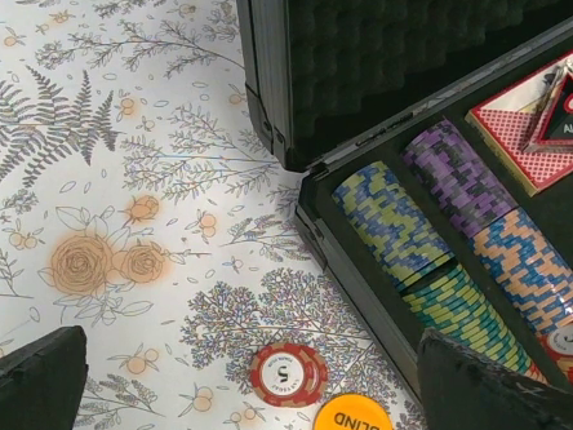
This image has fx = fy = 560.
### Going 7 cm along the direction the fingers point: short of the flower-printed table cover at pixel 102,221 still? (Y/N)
Y.

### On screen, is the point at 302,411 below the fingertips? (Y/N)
Y.

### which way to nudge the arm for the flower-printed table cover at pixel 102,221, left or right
left

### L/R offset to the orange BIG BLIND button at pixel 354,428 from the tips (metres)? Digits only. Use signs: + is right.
+0.062

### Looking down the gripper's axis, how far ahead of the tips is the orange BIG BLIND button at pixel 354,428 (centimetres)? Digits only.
6.2

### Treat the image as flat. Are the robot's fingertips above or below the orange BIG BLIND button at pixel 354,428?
Above.

